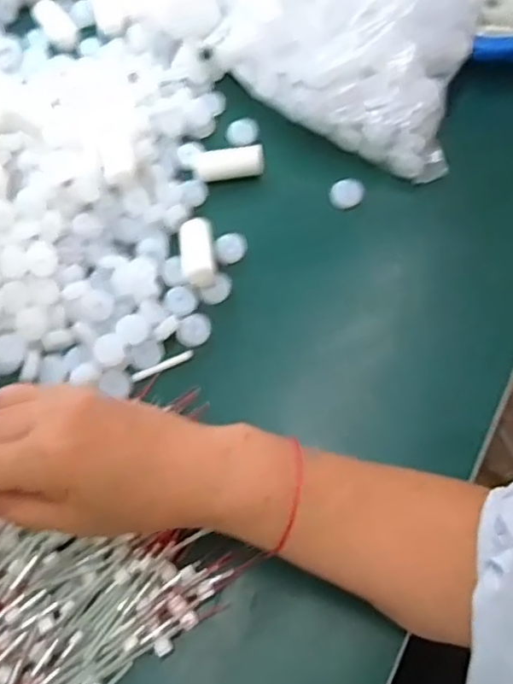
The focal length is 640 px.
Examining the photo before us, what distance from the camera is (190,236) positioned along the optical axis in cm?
45.0

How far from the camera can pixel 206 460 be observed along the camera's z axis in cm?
29.9

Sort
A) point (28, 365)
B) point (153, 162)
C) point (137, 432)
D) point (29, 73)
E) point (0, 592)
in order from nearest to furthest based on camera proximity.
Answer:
point (137, 432) → point (0, 592) → point (28, 365) → point (153, 162) → point (29, 73)

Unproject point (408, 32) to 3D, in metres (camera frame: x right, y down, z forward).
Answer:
(0.111, -0.223, 0.487)

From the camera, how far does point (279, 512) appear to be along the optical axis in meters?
0.297

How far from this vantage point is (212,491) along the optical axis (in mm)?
296

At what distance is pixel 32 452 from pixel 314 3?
1.313 ft

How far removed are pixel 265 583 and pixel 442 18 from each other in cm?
42.6

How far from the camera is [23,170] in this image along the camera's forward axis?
469 millimetres

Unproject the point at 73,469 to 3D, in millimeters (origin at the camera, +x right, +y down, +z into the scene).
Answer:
(-83, 59, 286)

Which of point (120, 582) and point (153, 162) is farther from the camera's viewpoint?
point (153, 162)

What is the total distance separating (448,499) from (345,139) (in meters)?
0.291

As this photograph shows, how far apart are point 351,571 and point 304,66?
0.376 m

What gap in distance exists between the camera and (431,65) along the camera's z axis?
19.31 inches

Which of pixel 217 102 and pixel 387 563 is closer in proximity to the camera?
pixel 387 563

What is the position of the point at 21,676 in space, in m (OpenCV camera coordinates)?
(-0.120, 0.171, 0.312)

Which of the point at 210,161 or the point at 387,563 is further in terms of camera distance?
the point at 210,161

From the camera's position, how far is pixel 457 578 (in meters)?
0.294

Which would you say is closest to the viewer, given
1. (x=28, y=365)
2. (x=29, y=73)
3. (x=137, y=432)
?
(x=137, y=432)

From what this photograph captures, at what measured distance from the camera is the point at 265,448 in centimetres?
31.6

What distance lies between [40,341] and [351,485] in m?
0.225

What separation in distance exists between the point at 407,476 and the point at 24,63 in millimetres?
474

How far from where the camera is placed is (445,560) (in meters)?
0.298
